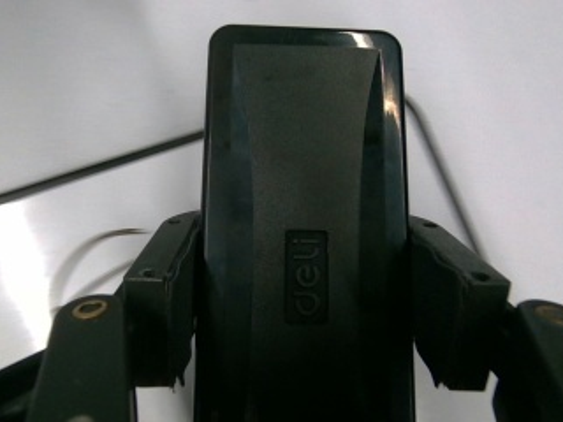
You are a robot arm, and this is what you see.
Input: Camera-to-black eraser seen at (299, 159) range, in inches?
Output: 3.2 inches
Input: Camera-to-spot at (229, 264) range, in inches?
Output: 3.0 inches
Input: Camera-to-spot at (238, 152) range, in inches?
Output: 3.2 inches
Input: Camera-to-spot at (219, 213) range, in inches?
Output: 3.1 inches
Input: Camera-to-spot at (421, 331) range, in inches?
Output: 3.0 inches
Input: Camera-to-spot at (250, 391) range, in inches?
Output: 3.0 inches
